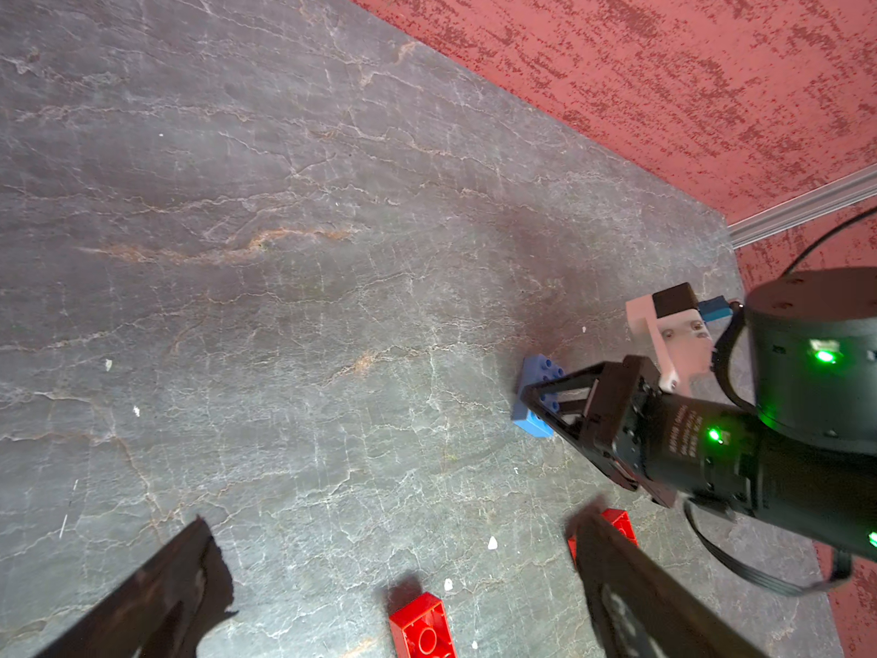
> If the photo is trimmed a little at a time from the top, which of the studs-up blue brick near column 540, row 368 or the red lego brick near column 420, row 631 gets cut off first?
A: the studs-up blue brick
B: the red lego brick
A: the studs-up blue brick
> If I tell someone to run a cable straight from the camera to one object, which needs more cable, the red lego brick near column 420, row 631 or the studs-up blue brick near column 540, row 368?
A: the studs-up blue brick
B: the red lego brick
A: the studs-up blue brick
> In a depth image where larger numbers mean farther from the camera, which would have the larger value, the studs-up blue brick near column 540, row 368 or the red lego brick near column 420, row 631?
A: the red lego brick
B: the studs-up blue brick
B: the studs-up blue brick
> To line up the gripper with the studs-up blue brick near column 540, row 368, which way, right or left, should the studs-up blue brick near column 540, row 368 be moved in the camera's view?
A: right
B: left
B: left
